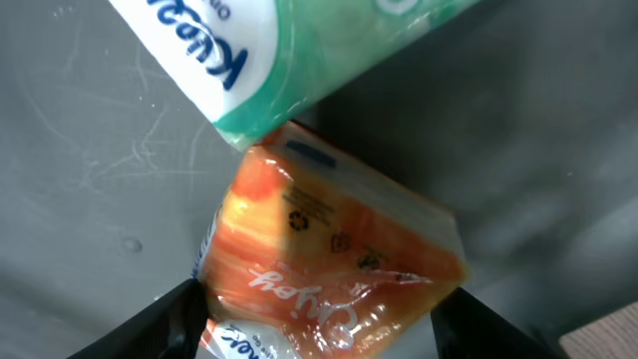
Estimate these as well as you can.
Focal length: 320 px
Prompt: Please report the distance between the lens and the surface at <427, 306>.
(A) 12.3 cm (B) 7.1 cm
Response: (B)

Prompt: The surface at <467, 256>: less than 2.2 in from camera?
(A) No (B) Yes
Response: (A)

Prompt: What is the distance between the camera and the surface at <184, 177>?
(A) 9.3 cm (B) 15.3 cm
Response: (A)

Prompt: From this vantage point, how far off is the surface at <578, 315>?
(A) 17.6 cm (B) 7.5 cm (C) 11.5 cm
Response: (C)

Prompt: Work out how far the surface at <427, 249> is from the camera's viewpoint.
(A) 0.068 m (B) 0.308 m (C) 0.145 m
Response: (A)

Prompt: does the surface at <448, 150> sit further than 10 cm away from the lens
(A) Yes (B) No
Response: (B)

